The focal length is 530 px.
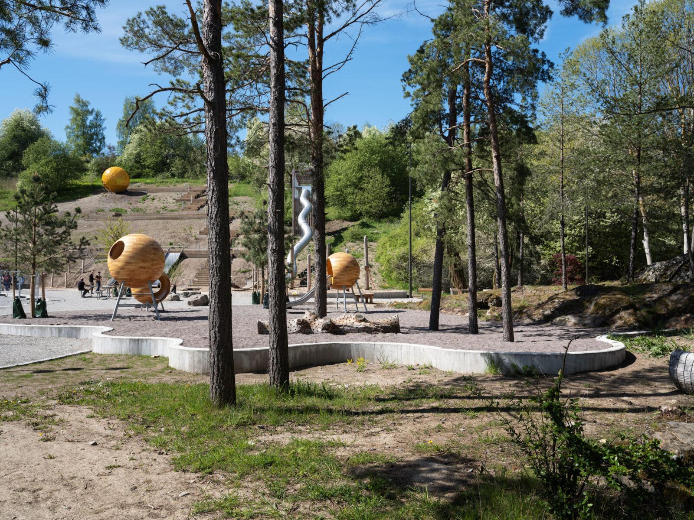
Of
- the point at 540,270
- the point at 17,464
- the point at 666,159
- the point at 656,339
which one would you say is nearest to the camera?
the point at 17,464

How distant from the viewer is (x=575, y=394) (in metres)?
7.85

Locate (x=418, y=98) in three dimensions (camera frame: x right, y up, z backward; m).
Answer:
(1.81, 4.09, -13.45)

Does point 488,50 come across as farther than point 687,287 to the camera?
No

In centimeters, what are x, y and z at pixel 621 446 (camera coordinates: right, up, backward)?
(204, -138, -396)

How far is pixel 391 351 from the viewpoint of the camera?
10.9m

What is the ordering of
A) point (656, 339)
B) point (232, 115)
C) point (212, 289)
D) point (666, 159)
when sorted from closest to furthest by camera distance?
1. point (212, 289)
2. point (232, 115)
3. point (656, 339)
4. point (666, 159)

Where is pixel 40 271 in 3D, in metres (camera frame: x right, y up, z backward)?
(-9.40, -0.37, -16.36)

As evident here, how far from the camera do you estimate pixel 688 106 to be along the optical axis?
884 cm

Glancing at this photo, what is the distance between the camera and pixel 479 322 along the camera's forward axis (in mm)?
16766

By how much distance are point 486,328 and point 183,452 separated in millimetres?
11329

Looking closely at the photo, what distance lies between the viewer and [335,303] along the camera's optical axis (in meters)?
23.2

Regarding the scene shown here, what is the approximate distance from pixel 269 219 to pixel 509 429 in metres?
4.82

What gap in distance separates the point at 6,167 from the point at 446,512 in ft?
272

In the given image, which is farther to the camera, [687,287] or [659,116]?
[659,116]

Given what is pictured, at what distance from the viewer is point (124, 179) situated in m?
58.8

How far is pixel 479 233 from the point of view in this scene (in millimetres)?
30578

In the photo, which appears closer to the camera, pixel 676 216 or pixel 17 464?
pixel 17 464

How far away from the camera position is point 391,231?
4366 centimetres

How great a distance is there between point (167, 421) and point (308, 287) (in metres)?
21.2

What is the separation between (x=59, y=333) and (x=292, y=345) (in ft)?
24.1

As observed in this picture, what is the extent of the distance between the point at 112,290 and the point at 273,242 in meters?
26.4

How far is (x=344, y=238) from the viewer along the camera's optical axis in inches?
1766
